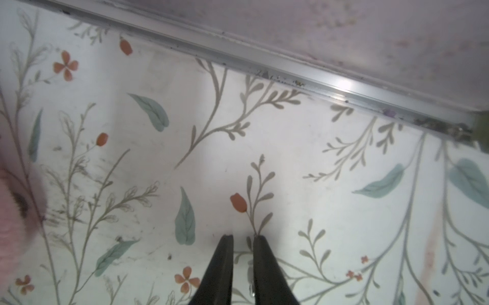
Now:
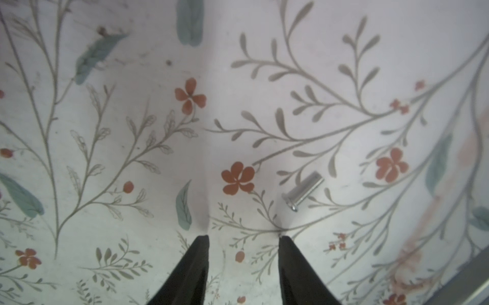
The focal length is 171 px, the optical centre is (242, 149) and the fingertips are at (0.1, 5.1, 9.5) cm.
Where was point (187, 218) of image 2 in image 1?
out of view
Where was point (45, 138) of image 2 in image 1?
out of view
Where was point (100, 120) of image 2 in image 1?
[112, 302]
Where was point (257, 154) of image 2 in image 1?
out of view
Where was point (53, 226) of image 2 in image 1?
out of view
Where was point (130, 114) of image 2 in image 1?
[137, 296]
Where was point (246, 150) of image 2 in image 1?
out of view
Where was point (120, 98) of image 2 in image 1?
[131, 285]
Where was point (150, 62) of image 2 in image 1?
[155, 258]
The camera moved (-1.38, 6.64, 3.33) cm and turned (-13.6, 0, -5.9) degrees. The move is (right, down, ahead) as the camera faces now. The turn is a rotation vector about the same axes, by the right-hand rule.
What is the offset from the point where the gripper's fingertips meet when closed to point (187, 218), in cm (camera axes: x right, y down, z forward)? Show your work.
Same point in image 1: out of view, so can't triangulate
Depth by eye ≈ 10.3 cm
Right of the camera ≈ -3.3 cm
Down from the camera ≈ 3.9 cm
Offset = (right, down, depth) - fingertips = (-3.3, 3.9, 10.3) - (0.1, 5.1, 9.5) = (-3.4, -1.2, 0.8) cm
Is that point where the fingertips would close? maybe
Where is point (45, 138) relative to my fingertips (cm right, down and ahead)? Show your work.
Same point in image 1: out of view, so can't triangulate
Depth by eye ≈ 9.4 cm
Right of the camera = (x - centre x) · depth / focal length = (45 - 242) · 9.4 / 171 = -10.8 cm
Down from the camera = (y - centre y) · depth / focal length = (138 - 149) · 9.4 / 171 = -0.6 cm
Offset = (right, down, depth) - fingertips = (-10.8, -0.6, 9.4) - (0.1, 5.1, 9.5) = (-10.9, -5.7, -0.1) cm
Is that point where the fingertips would close? no
